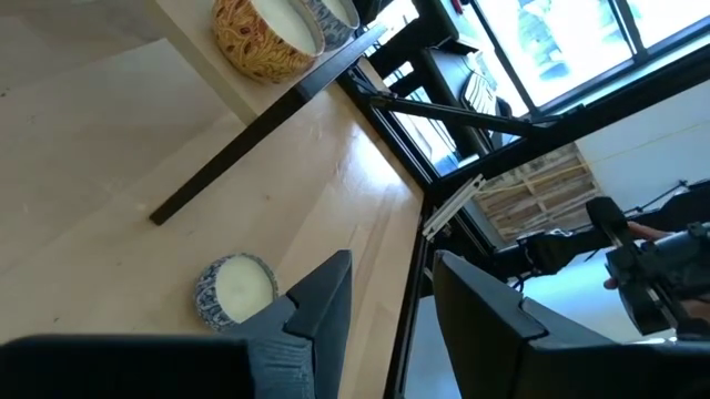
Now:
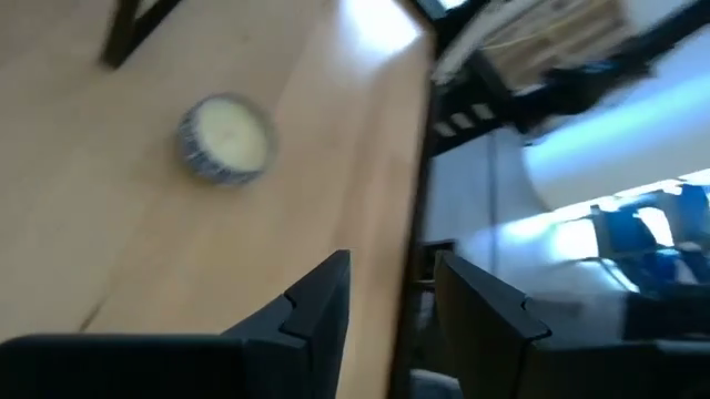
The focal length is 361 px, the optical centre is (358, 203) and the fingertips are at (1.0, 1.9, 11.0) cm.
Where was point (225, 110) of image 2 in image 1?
[242, 267]
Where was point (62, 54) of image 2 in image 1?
[121, 213]
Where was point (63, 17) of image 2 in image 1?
[131, 184]
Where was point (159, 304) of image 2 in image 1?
out of view
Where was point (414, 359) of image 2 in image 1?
out of view
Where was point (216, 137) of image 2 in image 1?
[230, 292]
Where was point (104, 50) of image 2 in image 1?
[155, 210]
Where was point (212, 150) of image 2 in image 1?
[223, 303]
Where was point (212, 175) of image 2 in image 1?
[219, 325]
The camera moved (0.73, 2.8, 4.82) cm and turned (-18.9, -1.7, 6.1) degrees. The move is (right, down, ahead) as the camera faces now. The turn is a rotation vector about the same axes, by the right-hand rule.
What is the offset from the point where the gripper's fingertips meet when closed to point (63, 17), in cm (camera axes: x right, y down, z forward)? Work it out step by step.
Match in image 1: (131, 184)
Lens distortion: small
Without the rotation = (131, 184) rotated by (18.9, 1.7, -6.1) degrees = (125, 86)
Shift in y = 86 - 17 = 69 px
Pixels from centre = 86 - 203 = -117 px
Depth = (focal length × move down - pixels from centre × move ahead) / shift = (361 × 2.8 - (-117) × 4.82) / 69 = (1010.8 - (-563.94)) / 69 = 1574.74 / 69 = 22.8 cm
Right of the camera ≈ -18.9 cm
Down from the camera ≈ -11.9 cm
From the fingertips = (right, down, depth) - fingertips = (-18.9, -11.9, 22.8) - (1.0, 1.9, 11.0) = (-19.9, -13.8, 11.8) cm
Between the fingers? no
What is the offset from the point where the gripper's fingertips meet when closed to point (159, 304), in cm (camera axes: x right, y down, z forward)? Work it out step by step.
Match in image 1: out of view, so can't triangulate
Depth ≈ 21.1 cm
Right of the camera ≈ -11.8 cm
Down from the camera ≈ 6.0 cm
From the fingertips = (right, down, depth) - fingertips = (-11.8, 6.0, 21.1) - (1.0, 1.9, 11.0) = (-12.8, 4.1, 10.1) cm
Between the fingers? no
